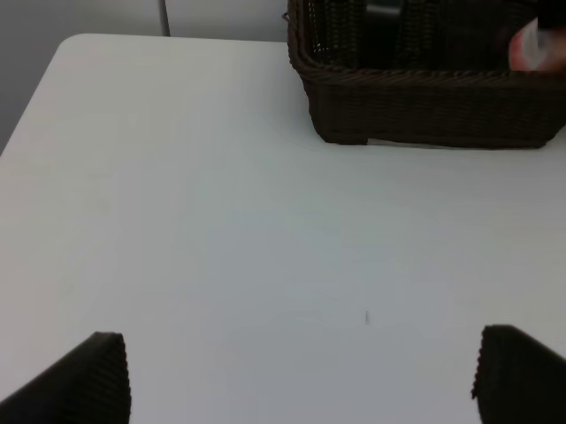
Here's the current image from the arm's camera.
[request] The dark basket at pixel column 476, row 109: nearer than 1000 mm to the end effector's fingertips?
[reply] Yes.
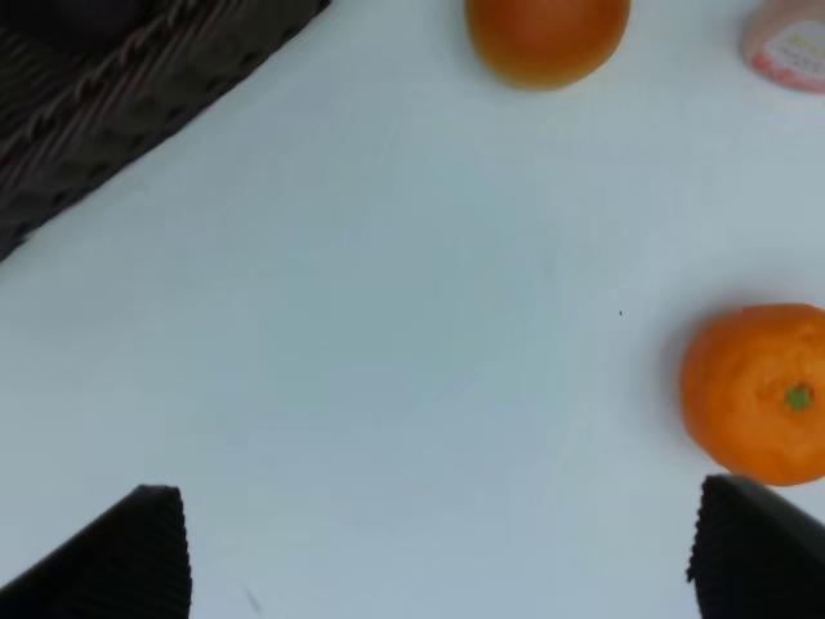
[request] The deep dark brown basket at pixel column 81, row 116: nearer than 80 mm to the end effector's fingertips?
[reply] No.
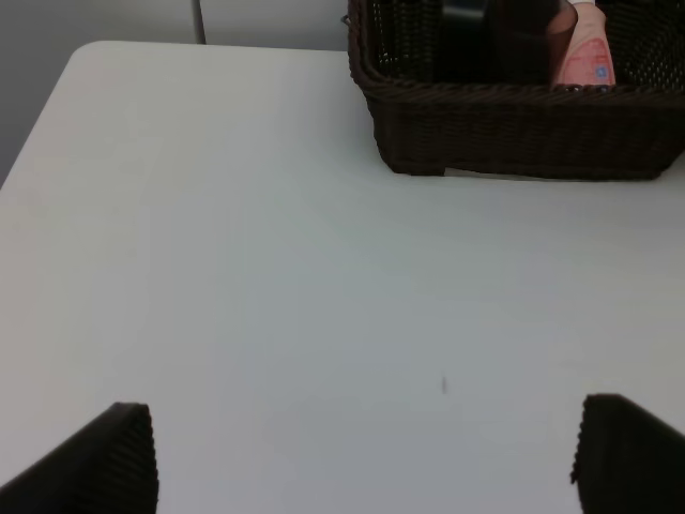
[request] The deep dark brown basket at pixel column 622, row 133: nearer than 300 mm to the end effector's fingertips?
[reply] No.
